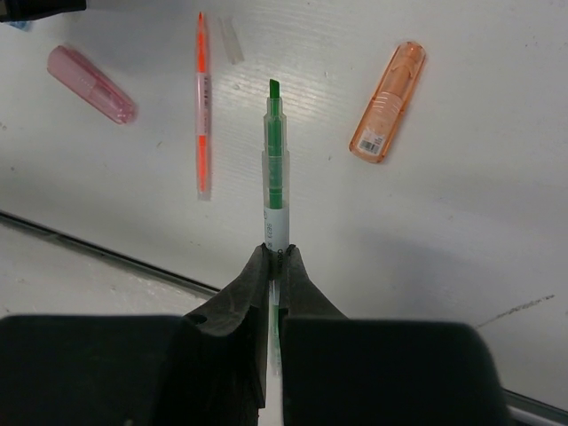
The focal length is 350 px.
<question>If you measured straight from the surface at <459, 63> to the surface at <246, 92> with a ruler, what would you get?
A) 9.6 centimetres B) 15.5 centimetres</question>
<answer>B)</answer>
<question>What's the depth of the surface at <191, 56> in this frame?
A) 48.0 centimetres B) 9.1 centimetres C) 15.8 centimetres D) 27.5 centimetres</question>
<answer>D)</answer>
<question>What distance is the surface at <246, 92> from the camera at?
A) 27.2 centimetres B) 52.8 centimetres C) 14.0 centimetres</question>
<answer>A)</answer>
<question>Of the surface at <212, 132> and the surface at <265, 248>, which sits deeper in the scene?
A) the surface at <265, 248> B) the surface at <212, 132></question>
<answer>B)</answer>
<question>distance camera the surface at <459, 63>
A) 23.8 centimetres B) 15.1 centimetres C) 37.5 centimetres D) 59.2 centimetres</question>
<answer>A)</answer>
